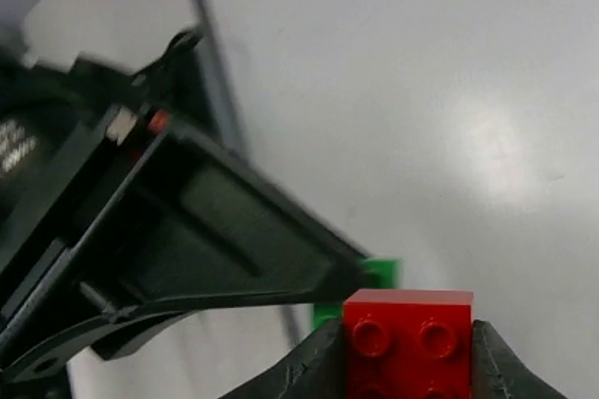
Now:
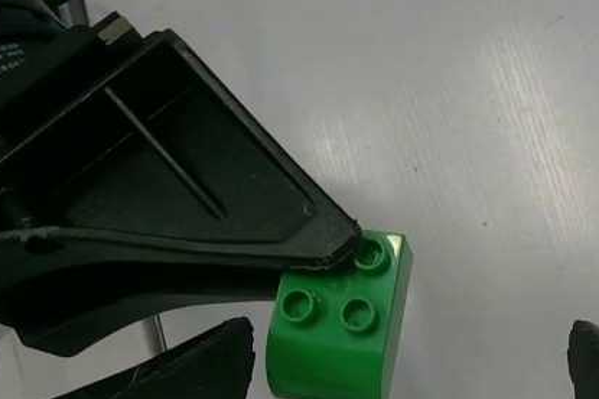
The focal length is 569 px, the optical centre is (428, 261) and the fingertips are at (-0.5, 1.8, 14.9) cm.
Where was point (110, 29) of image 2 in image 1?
[114, 126]
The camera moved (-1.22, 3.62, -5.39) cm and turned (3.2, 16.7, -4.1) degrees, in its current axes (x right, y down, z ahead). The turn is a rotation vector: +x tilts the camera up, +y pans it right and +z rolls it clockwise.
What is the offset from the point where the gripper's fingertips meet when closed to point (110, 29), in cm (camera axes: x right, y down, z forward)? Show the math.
Same point in image 1: (114, 126)
Lens distortion: small
Corrected for the turn = (114, 126) rotated by (-3.2, -16.7, 4.1) degrees = (-132, 97)
Parallax in x = -132 − 110 = -242 px
Pixels from centre = -132 − 428 = -560 px
Depth = (focal length × move right − pixels from centre × move ahead) ÷ parallax = (569 × (-1.22) − (-560) × (-5.39)) ÷ (-242) = (-694.18 − 3018.4) ÷ (-242) = -3712.58 ÷ (-242) = 15.3 cm
Right of the camera ≈ -8.7 cm
Down from the camera ≈ -6.3 cm
From the fingertips = (right, down, depth) − fingertips = (-8.7, -6.3, 15.3) − (-0.5, 1.8, 14.9) = (-8.2, -8.1, 0.4) cm
Would the fingertips close on that exact spot? no
